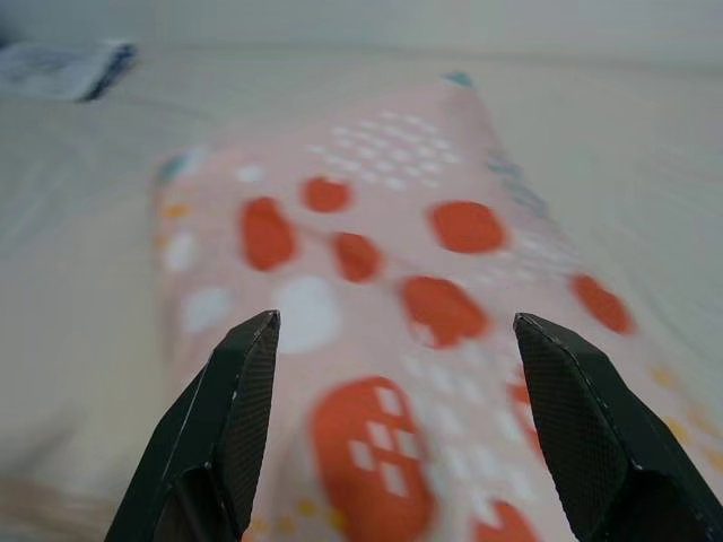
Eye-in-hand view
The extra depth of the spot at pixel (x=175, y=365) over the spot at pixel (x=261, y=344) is 24 centimeters.
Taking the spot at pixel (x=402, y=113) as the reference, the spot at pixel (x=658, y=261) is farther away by 7 centimeters.
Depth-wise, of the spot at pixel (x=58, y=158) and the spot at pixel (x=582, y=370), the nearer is the spot at pixel (x=582, y=370).
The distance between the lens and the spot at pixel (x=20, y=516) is 38 centimeters.
